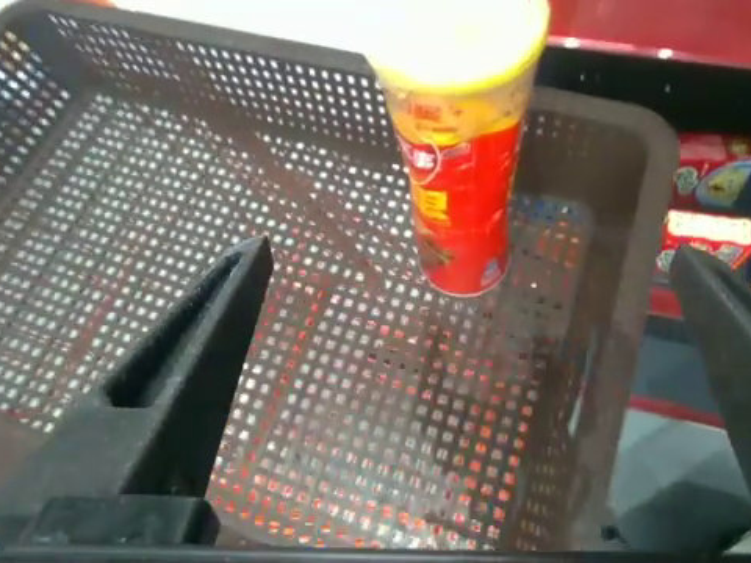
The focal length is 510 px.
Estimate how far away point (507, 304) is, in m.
0.363
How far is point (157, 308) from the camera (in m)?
0.388
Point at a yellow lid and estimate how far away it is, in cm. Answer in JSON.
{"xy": [456, 46], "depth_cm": 18.2}
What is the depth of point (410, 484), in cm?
33.3
